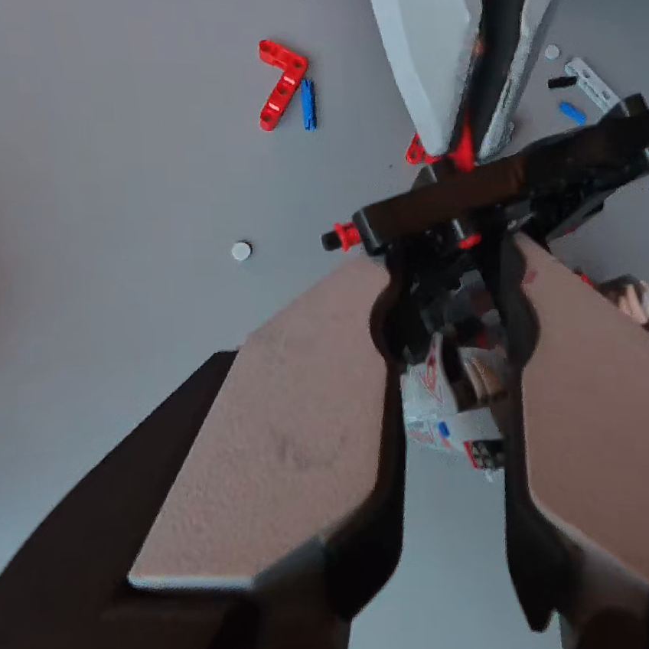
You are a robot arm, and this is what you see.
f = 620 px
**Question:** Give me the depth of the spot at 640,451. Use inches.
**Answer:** 2.9

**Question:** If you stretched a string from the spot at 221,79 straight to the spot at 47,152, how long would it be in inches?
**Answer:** 3.2

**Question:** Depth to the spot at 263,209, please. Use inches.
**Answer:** 11.7

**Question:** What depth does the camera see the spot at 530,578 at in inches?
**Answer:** 2.9

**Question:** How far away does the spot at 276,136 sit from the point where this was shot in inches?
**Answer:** 11.9

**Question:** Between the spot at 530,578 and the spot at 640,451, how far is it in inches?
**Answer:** 0.8

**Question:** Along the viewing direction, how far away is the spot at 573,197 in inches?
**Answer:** 5.1

